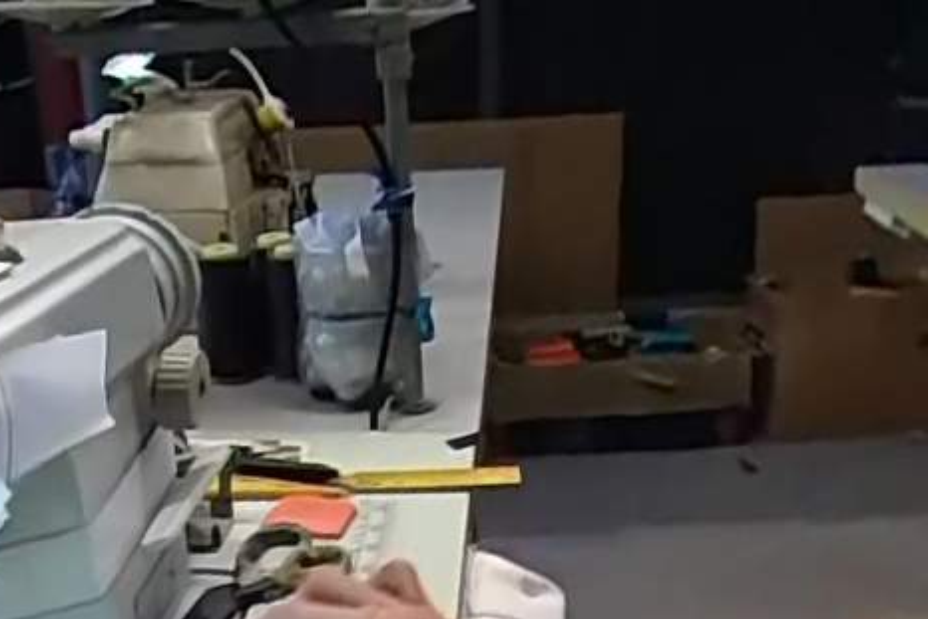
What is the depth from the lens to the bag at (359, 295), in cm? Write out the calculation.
Opposite edges: (329, 210), (354, 401)
Real size parallel to the image plane ≈ 15.1 cm
Size in pixels = √((354 − 329)² + (401 − 210)²) = 193 px
Focal length ≈ 1140 px
Depth = focal length × real size ÷ size in pixels = 1140 × 15.1 ÷ 193 = 89.2 cm
